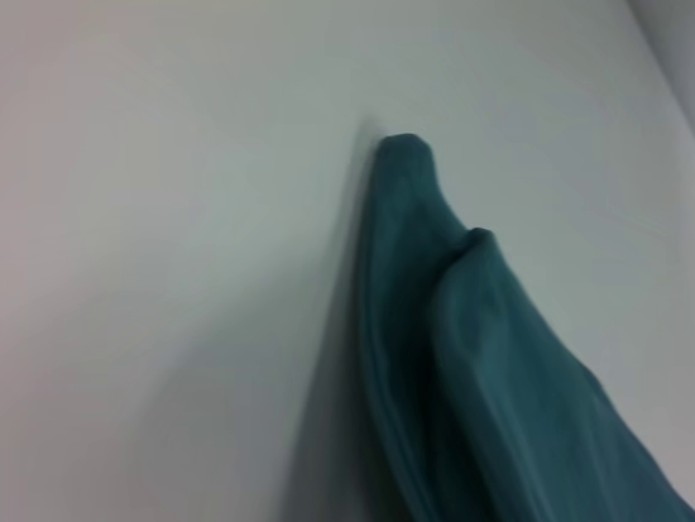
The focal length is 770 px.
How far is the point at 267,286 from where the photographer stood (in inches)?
8.66

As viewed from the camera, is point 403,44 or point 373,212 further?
point 403,44

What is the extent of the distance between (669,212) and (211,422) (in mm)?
635

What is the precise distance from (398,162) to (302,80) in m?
0.057

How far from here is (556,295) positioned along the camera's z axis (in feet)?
1.358

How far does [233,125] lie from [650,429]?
35.1 cm

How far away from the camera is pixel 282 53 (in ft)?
0.874

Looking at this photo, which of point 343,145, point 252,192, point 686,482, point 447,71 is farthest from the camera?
point 686,482

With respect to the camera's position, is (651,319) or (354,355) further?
(651,319)

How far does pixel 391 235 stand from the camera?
0.286 m

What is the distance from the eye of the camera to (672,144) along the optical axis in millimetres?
853

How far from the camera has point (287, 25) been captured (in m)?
0.275

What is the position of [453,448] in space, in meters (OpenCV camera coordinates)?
(0.037, 0.066, 0.271)

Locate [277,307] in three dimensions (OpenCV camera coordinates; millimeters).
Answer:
(-20, 13, 221)

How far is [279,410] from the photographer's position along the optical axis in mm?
208

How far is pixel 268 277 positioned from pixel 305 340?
22 mm

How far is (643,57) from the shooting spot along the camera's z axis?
88.6cm

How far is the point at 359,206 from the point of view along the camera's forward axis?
277mm

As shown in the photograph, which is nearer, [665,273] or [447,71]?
[447,71]

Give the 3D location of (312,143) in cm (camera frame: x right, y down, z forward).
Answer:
(-1.2, -4.0, 26.4)

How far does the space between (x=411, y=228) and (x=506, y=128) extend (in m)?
0.161

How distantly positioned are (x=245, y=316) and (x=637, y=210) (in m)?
0.496

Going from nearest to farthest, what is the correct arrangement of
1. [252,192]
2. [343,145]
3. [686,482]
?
[252,192], [343,145], [686,482]
